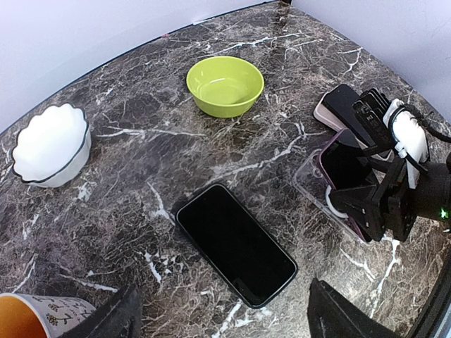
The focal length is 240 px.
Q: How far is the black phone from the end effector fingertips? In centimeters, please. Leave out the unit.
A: 17.9
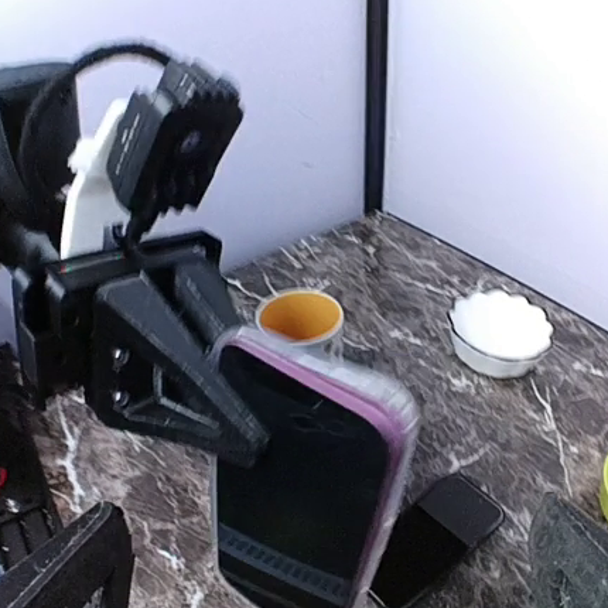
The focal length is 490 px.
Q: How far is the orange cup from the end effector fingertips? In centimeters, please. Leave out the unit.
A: 42.8
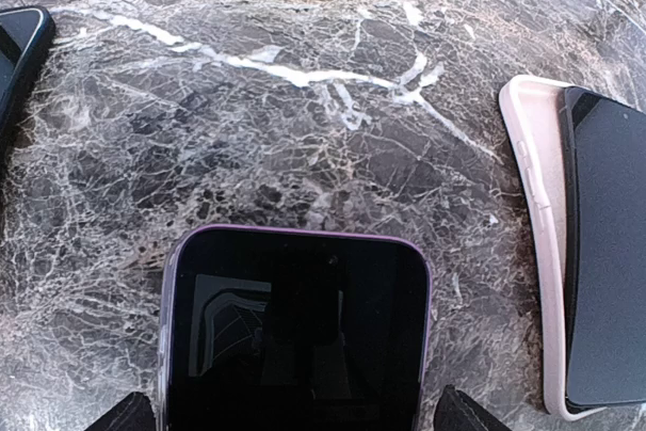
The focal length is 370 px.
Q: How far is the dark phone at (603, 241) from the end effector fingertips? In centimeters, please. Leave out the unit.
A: 14.1
